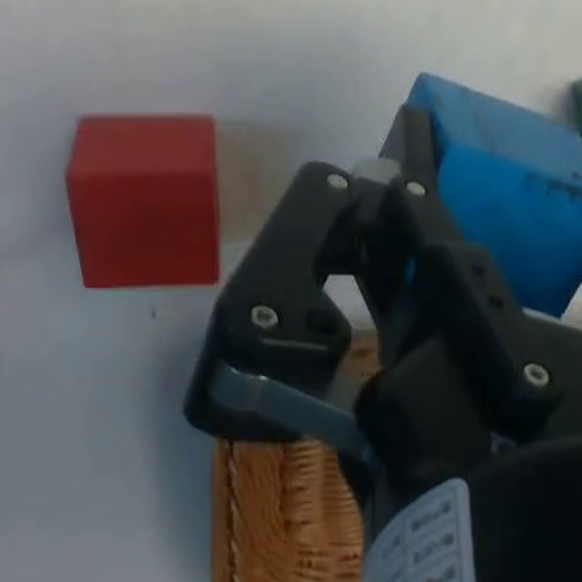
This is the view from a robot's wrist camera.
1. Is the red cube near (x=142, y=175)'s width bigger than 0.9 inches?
yep
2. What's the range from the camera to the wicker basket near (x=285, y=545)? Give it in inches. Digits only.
19.6
